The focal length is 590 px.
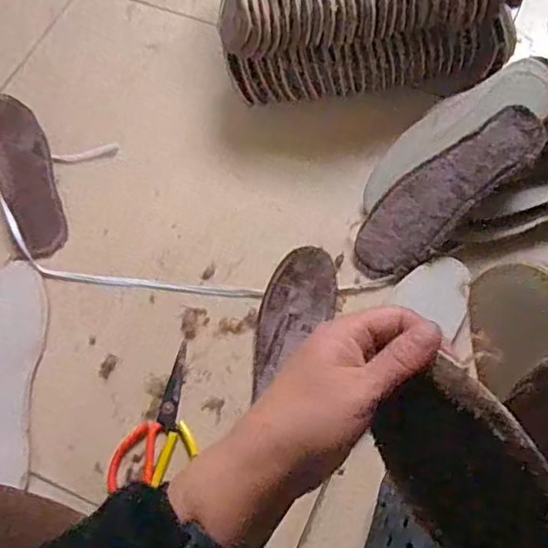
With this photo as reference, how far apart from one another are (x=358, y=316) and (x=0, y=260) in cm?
58.4

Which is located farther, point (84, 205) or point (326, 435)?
point (84, 205)

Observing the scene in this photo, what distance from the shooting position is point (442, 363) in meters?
0.30

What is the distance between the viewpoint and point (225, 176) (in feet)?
2.52

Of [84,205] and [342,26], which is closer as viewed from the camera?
[342,26]

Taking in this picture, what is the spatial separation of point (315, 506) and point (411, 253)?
28.5 centimetres

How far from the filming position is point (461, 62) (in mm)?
694

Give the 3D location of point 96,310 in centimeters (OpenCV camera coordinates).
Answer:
(-20.0, 4.3, 71.6)

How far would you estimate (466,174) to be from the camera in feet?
1.98

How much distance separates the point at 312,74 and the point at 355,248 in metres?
0.22

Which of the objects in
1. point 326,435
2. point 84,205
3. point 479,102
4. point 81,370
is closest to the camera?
point 326,435

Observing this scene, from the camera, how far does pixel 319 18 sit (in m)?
0.65

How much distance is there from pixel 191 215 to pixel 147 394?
8.67 inches

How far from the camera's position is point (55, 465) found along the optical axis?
0.66 metres

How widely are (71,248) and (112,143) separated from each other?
0.496 feet

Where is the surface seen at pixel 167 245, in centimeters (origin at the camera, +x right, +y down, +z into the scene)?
(-12.3, -3.4, 73.3)

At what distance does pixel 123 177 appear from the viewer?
0.79m

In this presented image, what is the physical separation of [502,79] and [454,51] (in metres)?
0.10

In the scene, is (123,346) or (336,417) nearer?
(336,417)

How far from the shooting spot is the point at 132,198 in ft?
2.53

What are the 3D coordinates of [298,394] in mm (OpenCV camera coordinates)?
(14, 63, 309)

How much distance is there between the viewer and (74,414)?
67.8 centimetres

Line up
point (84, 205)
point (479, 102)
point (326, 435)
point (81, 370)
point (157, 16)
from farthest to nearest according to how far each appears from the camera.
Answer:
point (157, 16)
point (84, 205)
point (81, 370)
point (479, 102)
point (326, 435)
